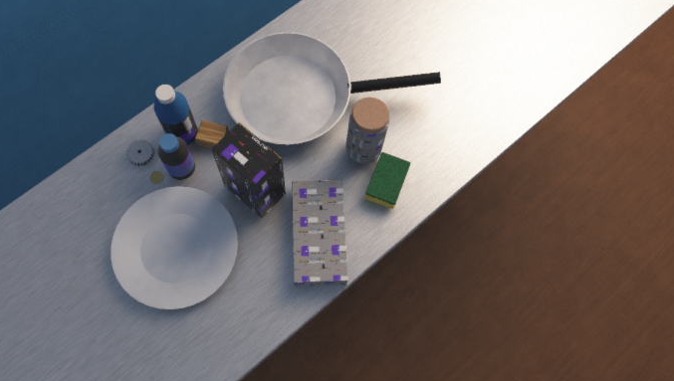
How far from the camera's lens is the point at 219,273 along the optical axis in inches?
41.66

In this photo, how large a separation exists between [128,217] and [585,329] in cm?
125.6

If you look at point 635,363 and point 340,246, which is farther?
point 635,363

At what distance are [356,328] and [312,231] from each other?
2.252 feet

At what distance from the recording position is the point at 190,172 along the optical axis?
1121 millimetres

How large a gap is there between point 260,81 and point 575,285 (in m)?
1.09

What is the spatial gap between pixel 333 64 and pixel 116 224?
50.3 cm

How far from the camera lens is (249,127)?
1.15 meters

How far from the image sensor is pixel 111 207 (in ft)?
3.62

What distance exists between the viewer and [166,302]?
1035mm

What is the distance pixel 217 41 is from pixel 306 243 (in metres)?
0.85

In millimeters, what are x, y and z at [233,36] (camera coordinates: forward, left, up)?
(1731, 293, 437)

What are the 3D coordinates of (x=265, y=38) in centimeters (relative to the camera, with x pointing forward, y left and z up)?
(118.9, 13.9, 29.6)

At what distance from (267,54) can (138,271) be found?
0.48m

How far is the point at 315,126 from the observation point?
117.2cm

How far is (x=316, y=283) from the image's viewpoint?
104.9cm

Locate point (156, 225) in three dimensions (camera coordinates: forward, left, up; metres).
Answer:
(1.092, 0.322, -0.062)

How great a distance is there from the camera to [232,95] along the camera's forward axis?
3.817 feet

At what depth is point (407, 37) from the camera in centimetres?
125.3
